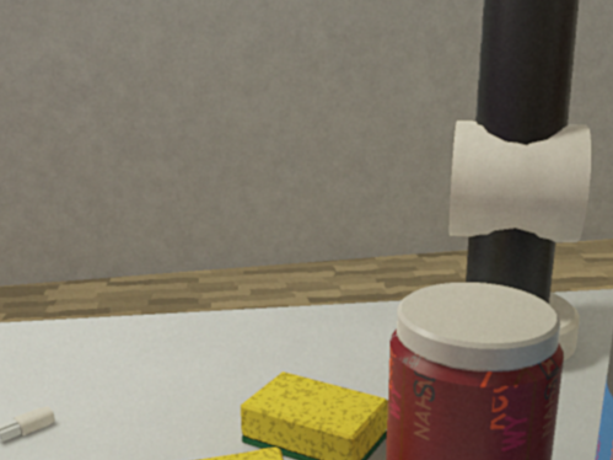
Q1. what is distance of the jar at (x=471, y=433) to the camera
A1. 35.9 cm.

Q2. Check: the sponge at (x=315, y=422) nearer than 70 cm to camera? (yes/no)
A2. yes

Q3. Estimate the distance between the camera and the plug at (x=25, y=423).
A3. It's 54.3 cm away.

